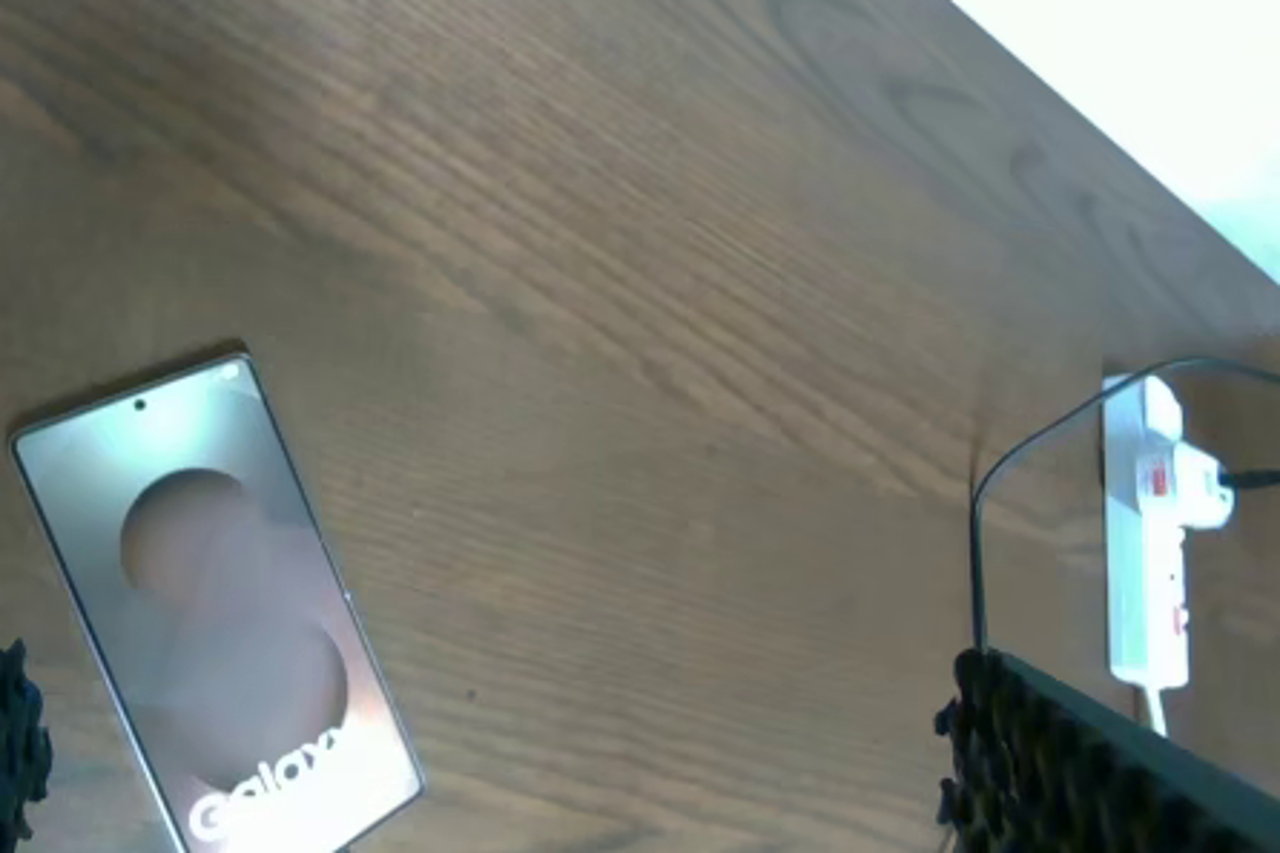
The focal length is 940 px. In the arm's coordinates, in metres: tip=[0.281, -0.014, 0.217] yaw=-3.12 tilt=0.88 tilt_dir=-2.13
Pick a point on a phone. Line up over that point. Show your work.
Phone: at (165, 483)
Going straight down, the gripper lands at: (86, 633)
Error right in the picture ≈ 0.017 m
Error up in the picture ≈ 0.045 m
Picture right, in the arm's axes = (cos(yaw), sin(yaw)) = (cos(-3.12), sin(-3.12)) = (-1.000, -0.022)
Picture up, in the arm's axes = (-sin(yaw), cos(yaw)) = (0.022, -1.000)
Move = error right × picture right + error up × picture up = 0.017 × (-1.000, -0.022) + 0.045 × (0.022, -1.000) = (-0.016, -0.045) m
New position = tip + move = (0.281, -0.014) + (-0.016, -0.045) = (0.265, -0.059) m
Distance to move = √((-0.016)² + (-0.045)²) = 0.048 m
Lined up to begin with (within 0.02 m)? 0.048 ≥ 0.02, so no
